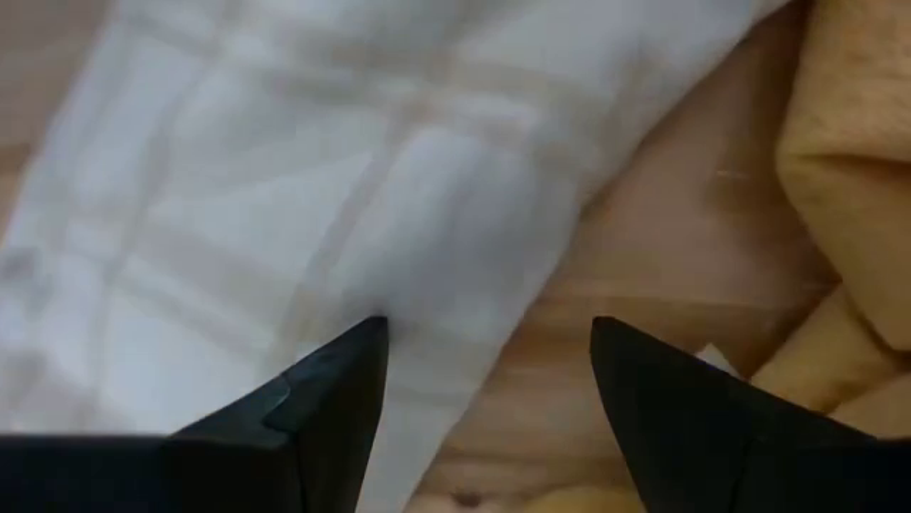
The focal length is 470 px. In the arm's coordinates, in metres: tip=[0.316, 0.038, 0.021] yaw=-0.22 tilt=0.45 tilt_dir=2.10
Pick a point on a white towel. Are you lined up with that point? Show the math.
White towel: pixel (323, 163)
Where the gripper would land: (500, 330)
Offset right in the image: about -0.041 m
Offset up in the image: about 0.040 m
Image right, in the arm's axes = (cos(yaw), sin(yaw)) = (cos(-0.22), sin(-0.22)) = (0.976, -0.218)
Image up, in the arm's axes = (-sin(yaw), cos(yaw)) = (0.218, 0.976)
Move = offset right * image right + offset up * image up = -0.041 * (0.976, -0.218) + 0.040 * (0.218, 0.976) = (-0.031, 0.048) m
New position = tip + move = (0.316, 0.038) + (-0.031, 0.048) = (0.285, 0.086) m
Distance to move = sqrt((-0.031)^2 + 0.048^2) = 0.057 m
Lined up (within 0.02 m)? 0.057 >= 0.02, so no
